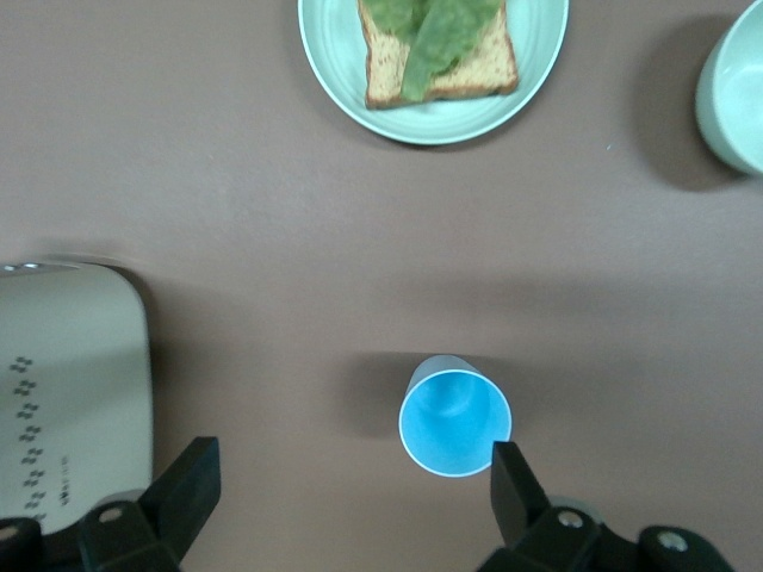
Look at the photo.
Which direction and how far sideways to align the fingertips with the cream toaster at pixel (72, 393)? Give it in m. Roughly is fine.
left 0.19m
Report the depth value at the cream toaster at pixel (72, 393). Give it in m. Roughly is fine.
0.29m
